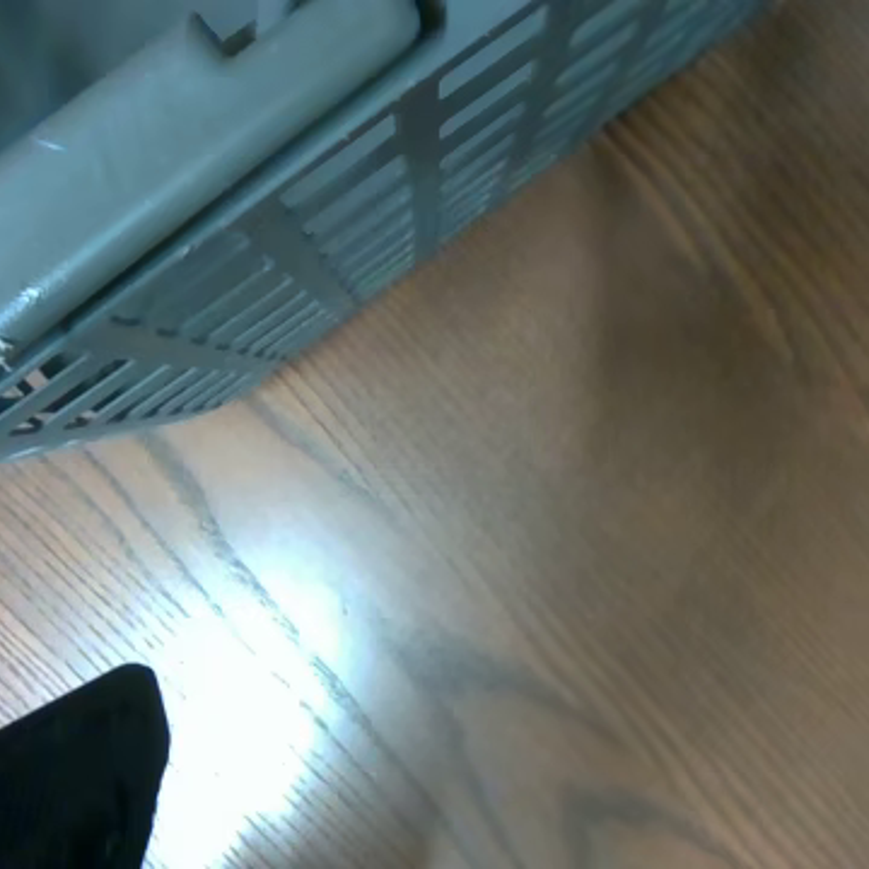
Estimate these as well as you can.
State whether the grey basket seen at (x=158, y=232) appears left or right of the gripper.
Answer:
left
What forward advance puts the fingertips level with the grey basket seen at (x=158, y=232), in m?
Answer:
0.012 meters
